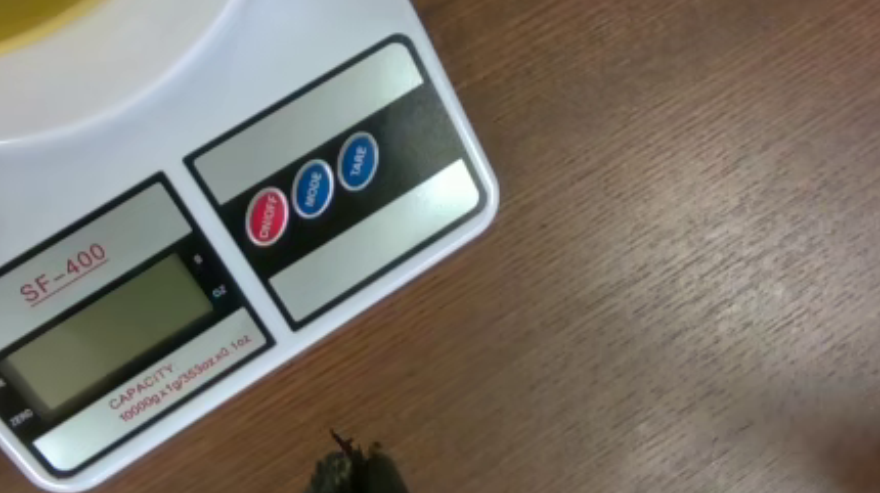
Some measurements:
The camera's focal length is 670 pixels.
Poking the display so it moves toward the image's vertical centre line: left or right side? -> left
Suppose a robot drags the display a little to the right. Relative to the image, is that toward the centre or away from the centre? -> toward the centre
